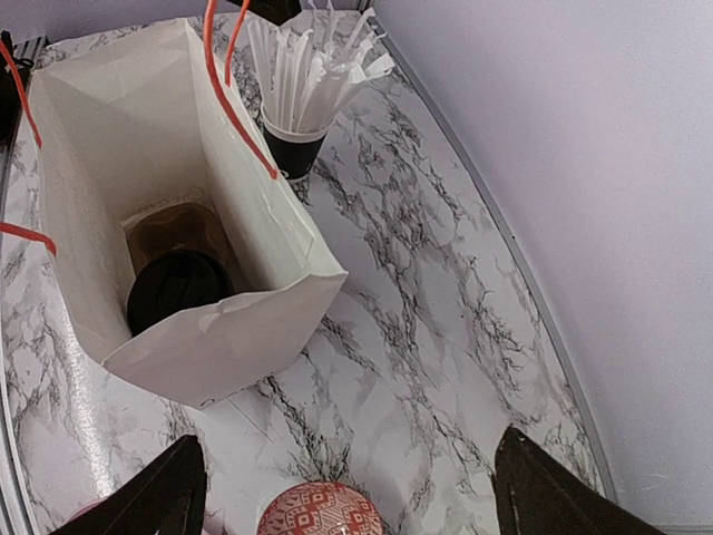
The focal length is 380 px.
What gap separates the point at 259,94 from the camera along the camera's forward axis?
564 millimetres

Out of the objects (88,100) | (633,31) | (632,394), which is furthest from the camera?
(632,394)

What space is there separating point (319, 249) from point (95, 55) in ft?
0.68

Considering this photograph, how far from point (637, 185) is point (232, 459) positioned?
0.55 metres

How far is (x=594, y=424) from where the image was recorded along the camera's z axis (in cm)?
46.5

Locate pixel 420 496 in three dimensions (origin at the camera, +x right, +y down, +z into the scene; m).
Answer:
(0.082, 0.260, 0.374)

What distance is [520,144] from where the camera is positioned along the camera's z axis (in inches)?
20.67

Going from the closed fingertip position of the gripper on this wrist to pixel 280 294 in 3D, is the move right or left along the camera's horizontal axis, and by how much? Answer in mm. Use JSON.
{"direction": "left", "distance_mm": 29}

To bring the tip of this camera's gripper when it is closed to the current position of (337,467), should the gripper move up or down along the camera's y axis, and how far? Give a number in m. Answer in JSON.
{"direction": "down", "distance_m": 0.162}

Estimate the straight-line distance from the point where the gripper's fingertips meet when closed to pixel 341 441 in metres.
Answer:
0.32

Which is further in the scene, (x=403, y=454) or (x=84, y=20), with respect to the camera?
(x=84, y=20)

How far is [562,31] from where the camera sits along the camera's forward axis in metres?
0.39

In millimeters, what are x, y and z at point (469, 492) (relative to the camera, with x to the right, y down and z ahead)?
(145, 269, 387)

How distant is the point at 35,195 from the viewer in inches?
15.73

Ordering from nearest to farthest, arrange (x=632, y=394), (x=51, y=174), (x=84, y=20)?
(x=51, y=174)
(x=632, y=394)
(x=84, y=20)

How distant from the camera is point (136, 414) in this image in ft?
1.11

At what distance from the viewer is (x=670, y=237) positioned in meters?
0.34

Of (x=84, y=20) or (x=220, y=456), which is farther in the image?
(x=84, y=20)

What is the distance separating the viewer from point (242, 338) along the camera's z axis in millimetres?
191

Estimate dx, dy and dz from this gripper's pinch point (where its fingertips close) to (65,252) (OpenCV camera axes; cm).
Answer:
(-15.5, -5.9, 7.7)

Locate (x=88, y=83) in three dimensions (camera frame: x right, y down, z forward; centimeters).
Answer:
(-17.9, -12.6, 20.4)

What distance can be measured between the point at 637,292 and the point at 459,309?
24.3 centimetres

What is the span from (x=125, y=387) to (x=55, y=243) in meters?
0.25

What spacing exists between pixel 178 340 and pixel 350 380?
0.29 metres

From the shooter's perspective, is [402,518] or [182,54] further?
[402,518]

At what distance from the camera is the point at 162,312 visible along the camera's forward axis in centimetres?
25.8

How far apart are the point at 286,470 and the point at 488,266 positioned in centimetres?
38.1
